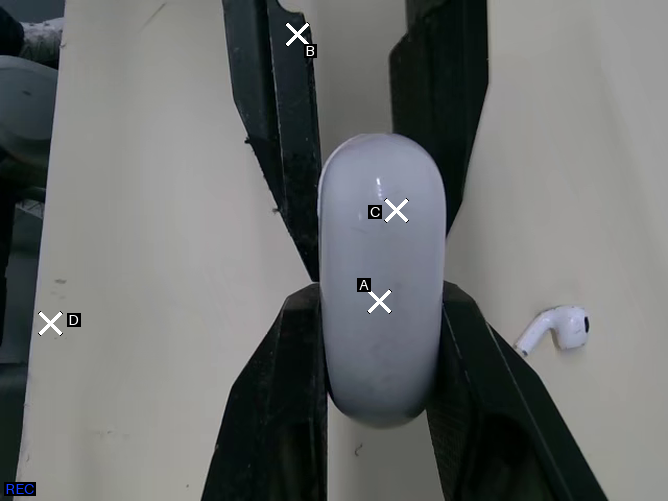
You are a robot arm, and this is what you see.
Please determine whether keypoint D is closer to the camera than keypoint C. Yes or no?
no
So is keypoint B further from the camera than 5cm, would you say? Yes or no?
yes
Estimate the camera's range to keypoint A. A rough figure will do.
approximately 6cm
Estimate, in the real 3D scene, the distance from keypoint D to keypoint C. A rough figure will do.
approximately 18cm
